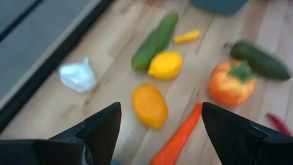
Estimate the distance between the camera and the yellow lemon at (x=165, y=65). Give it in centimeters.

The yellow lemon at (x=165, y=65) sits about 27.0 centimetres away.

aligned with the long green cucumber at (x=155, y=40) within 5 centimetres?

yes

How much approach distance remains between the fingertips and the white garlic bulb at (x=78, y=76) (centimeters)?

It's 14.7 centimetres.

